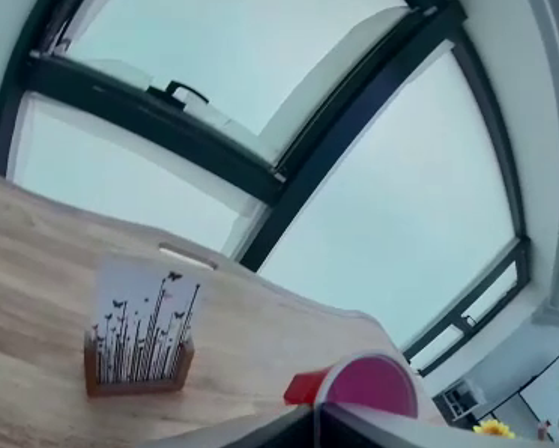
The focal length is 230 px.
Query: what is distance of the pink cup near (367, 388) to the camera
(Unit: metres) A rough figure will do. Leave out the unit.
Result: 0.10
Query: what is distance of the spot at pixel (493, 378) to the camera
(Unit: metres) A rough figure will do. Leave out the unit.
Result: 1.64
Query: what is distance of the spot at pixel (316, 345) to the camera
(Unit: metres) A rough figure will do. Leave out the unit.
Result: 0.42
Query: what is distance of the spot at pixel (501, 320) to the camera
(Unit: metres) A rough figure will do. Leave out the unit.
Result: 1.57
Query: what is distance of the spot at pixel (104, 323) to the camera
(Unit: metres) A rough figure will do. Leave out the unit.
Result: 0.15
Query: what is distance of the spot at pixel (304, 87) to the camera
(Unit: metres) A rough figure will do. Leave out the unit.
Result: 0.71
